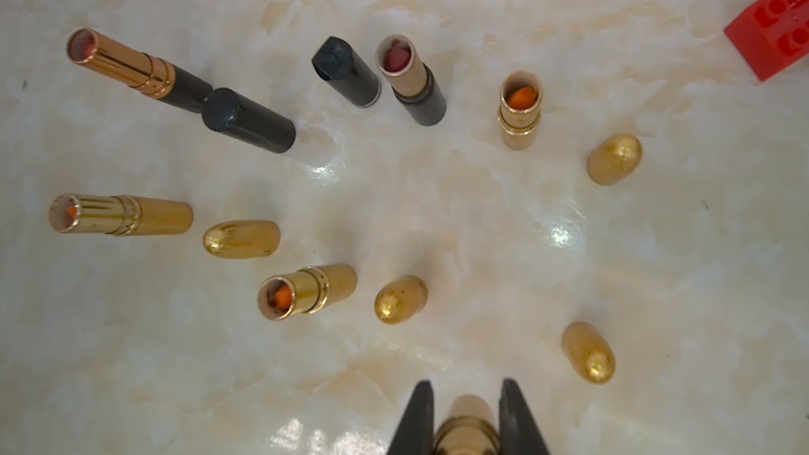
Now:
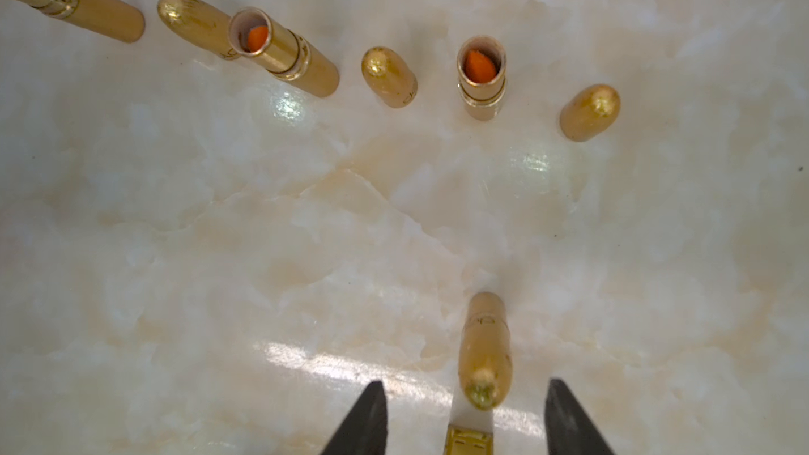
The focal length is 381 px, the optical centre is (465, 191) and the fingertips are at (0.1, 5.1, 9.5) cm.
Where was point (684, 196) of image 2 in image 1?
[688, 433]
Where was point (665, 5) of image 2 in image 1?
[664, 238]
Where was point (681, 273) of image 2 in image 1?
out of view
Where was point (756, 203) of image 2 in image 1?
[762, 450]
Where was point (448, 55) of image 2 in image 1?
[457, 269]
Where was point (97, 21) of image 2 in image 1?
[153, 228]
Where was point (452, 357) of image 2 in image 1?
out of view
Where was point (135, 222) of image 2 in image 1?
[162, 401]
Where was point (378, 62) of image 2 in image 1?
[389, 306]
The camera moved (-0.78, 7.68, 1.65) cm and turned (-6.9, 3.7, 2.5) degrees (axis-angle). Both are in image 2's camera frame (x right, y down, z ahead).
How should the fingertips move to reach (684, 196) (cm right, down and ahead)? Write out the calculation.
Match in image 1: (688, 433)
Lens distortion: small, but non-square pixels can throw off triangulation
Depth by eye ≈ 18.0 cm
Right of the camera = (x - centre x) * depth / focal length = (684 - 465) * 18.0 / 381 = 10.3 cm
Down from the camera = (y - centre y) * depth / focal length = (196 - 191) * 18.0 / 381 = 0.2 cm
Offset = (right, down, depth) - fingertips = (10.3, 0.2, 18.0) - (0.1, 5.1, 9.5) = (10.2, -4.9, 8.5) cm
Between the fingers? no
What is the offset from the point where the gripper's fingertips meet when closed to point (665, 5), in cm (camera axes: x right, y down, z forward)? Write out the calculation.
Match in image 1: (664, 238)
Lens distortion: small, but non-square pixels can throw off triangulation
Depth by eye ≈ 18.1 cm
Right of the camera ≈ 9.6 cm
Down from the camera ≈ -8.2 cm
Offset = (right, down, depth) - fingertips = (9.6, -8.2, 18.1) - (0.1, 5.1, 9.5) = (9.5, -13.3, 8.6) cm
Between the fingers? no
